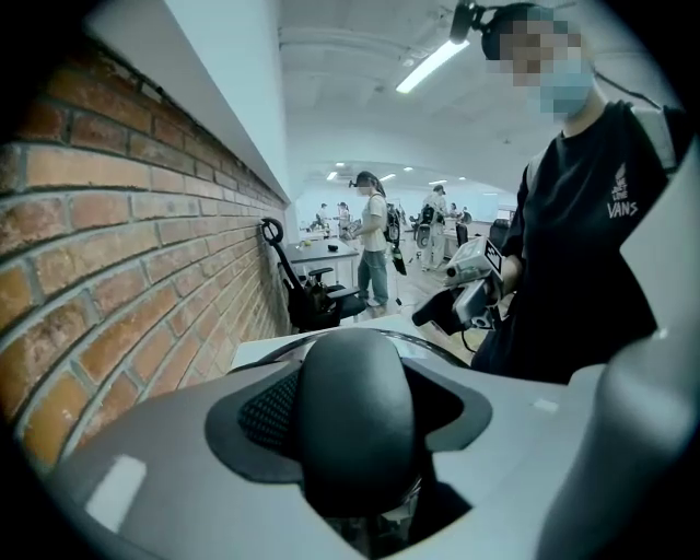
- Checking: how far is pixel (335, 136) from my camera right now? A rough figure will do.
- Approx. 8 feet.
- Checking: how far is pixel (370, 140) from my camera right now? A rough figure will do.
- Approx. 8 feet.
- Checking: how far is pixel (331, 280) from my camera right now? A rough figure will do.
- Approx. 8 feet.
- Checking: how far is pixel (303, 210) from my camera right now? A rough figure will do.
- Approx. 12 feet.
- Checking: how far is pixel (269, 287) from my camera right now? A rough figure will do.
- Approx. 4 feet.
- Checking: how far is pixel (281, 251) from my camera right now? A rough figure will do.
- Approx. 3 feet.
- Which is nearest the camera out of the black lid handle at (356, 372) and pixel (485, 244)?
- The black lid handle at (356, 372).
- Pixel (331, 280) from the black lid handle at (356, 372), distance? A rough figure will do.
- Approx. 8 feet.
